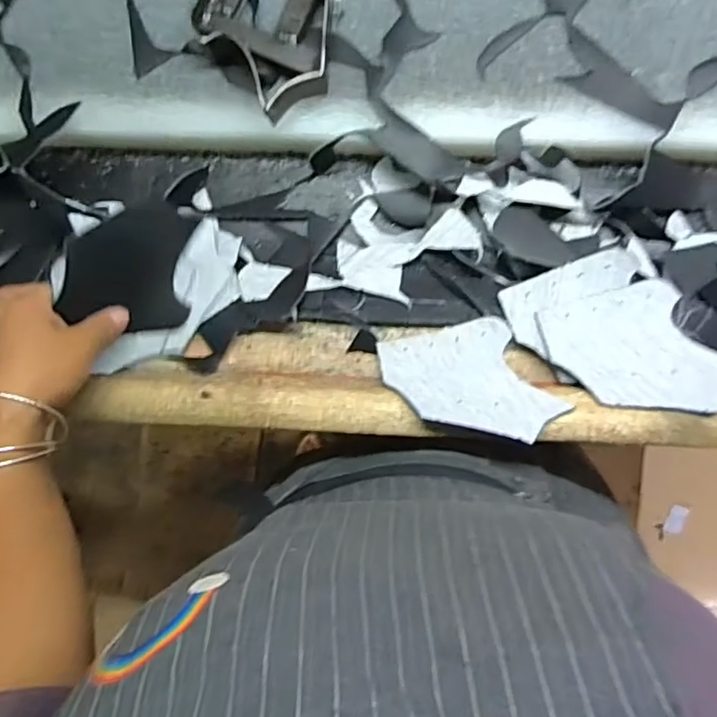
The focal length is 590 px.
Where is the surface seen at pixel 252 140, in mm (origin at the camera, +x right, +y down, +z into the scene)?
(-86, -176, 476)

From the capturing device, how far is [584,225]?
468 mm

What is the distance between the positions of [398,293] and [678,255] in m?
0.219

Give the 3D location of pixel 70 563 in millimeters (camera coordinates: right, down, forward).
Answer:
(-171, 122, 351)

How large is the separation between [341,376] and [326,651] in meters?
0.283

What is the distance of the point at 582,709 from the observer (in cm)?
18.4

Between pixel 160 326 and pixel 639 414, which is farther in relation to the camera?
pixel 160 326

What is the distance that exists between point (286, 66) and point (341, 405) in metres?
0.262

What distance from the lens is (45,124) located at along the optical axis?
0.481 meters

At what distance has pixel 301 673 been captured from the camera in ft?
0.628

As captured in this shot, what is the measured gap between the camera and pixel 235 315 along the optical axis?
47.5 centimetres

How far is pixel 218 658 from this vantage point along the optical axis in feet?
0.666

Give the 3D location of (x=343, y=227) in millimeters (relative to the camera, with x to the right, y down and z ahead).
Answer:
(-13, -108, 487)

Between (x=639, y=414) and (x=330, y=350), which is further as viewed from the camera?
(x=330, y=350)

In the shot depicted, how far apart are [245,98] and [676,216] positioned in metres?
0.353

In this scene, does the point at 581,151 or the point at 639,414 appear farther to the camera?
the point at 581,151

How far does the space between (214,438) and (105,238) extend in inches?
39.66

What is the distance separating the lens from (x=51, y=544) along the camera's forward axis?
34.4 cm

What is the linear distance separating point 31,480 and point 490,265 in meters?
0.361

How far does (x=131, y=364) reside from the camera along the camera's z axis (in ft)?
1.558

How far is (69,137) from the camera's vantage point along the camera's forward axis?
1.557 ft
